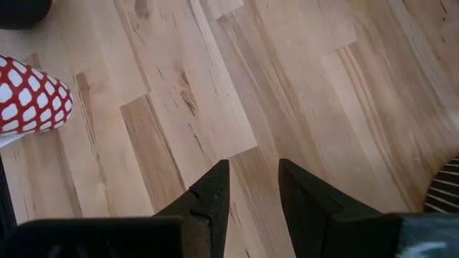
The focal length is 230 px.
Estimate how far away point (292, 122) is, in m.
0.230
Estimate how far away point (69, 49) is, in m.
0.291
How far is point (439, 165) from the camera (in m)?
0.202
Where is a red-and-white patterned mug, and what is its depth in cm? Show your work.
Pixel: (36, 96)
Endpoints: (36, 69), (36, 132)
Size in pixels = 132 - 69 = 63 px
True size ≈ 6.7 cm
Depth = focal length × true size / size in pixels = 230 × 6.7 / 63 = 24.5 cm
